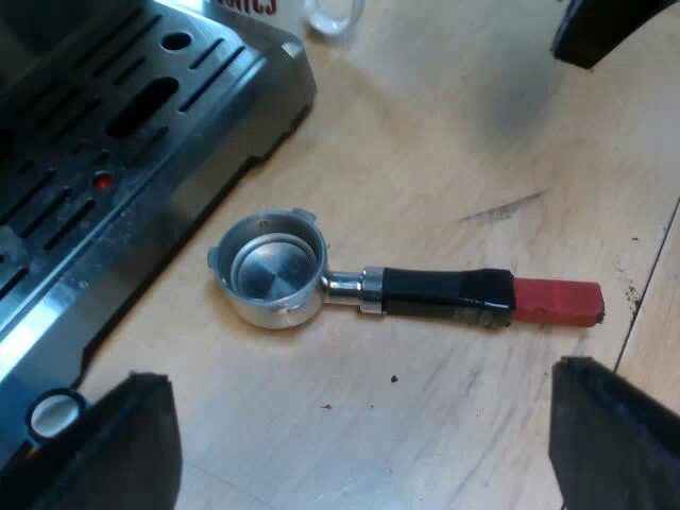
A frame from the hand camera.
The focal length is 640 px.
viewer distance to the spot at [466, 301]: 13.6 inches.
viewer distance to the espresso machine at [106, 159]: 13.8 inches.
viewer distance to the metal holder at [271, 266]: 14.3 inches.
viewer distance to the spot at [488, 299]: 13.6 inches.
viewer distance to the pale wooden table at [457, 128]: 17.8 inches.
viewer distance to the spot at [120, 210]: 13.2 inches.
